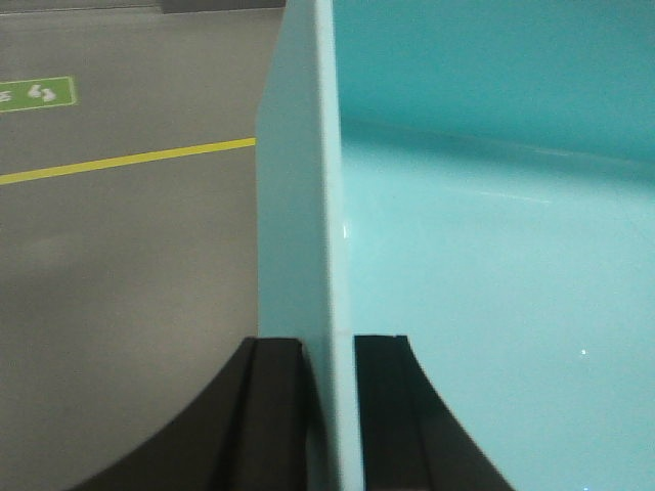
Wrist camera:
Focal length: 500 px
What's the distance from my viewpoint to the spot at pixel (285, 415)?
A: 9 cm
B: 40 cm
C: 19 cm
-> A
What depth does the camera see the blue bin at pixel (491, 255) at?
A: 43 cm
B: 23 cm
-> B
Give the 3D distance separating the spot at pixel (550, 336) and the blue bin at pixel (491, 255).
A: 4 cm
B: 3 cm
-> A
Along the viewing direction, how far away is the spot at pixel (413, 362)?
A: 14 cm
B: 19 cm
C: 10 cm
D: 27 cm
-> C
